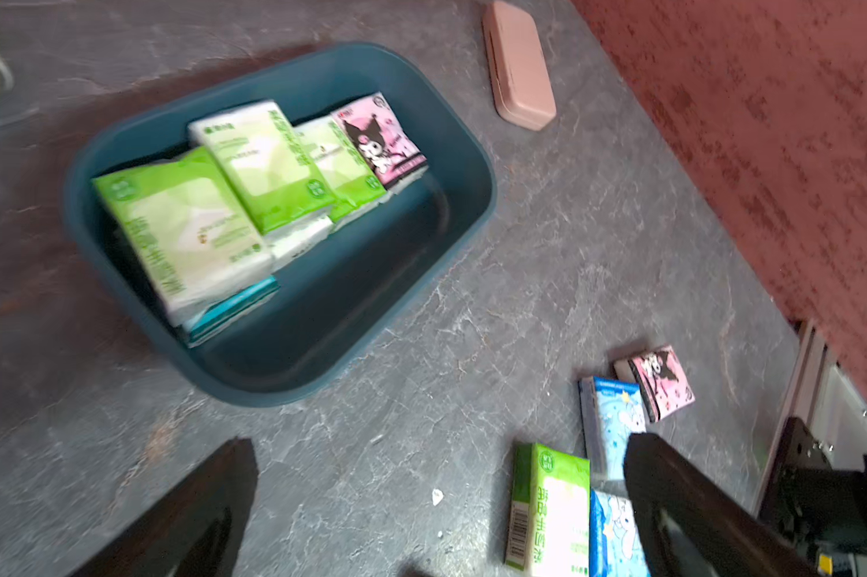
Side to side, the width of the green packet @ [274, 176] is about 4.8cm.
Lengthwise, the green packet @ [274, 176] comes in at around 7.5cm.
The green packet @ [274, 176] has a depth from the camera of 23.1cm.
